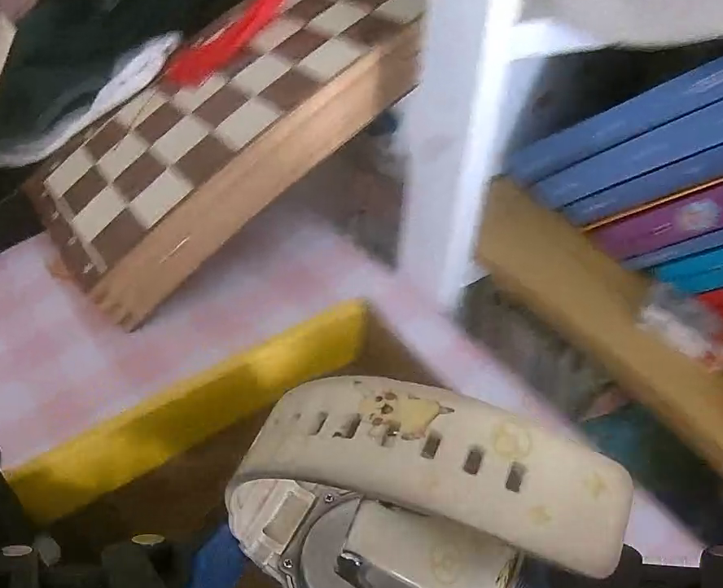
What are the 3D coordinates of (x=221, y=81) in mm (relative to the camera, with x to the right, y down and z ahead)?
(-87, -134, 358)

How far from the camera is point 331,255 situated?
0.394 metres

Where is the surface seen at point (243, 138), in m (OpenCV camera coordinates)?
(-0.064, -0.086, 0.321)

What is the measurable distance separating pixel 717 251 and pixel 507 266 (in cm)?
12.1

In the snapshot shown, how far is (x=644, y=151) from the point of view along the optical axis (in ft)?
1.013

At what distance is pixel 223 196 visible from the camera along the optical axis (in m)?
0.325

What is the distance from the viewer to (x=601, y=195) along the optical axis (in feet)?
1.124

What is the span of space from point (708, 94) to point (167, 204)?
290 mm

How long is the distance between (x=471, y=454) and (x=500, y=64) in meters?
0.237

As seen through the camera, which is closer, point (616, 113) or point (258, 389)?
point (258, 389)

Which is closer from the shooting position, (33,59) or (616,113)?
(616,113)

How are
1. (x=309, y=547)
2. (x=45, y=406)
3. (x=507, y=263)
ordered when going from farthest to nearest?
(x=507, y=263)
(x=45, y=406)
(x=309, y=547)

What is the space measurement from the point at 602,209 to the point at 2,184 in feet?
1.335

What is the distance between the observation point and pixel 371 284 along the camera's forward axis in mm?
376

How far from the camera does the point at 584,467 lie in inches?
3.19

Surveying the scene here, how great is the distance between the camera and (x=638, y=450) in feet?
1.112

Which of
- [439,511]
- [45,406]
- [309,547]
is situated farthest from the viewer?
[45,406]

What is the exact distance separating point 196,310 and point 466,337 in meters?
0.159

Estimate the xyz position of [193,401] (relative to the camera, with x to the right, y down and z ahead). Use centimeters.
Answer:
(-4.8, 3.0, 16.8)

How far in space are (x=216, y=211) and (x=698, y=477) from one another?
13.22 inches

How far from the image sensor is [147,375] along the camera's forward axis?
31.4 centimetres

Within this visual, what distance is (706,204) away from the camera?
28.6 cm

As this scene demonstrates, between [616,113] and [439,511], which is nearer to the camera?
[439,511]
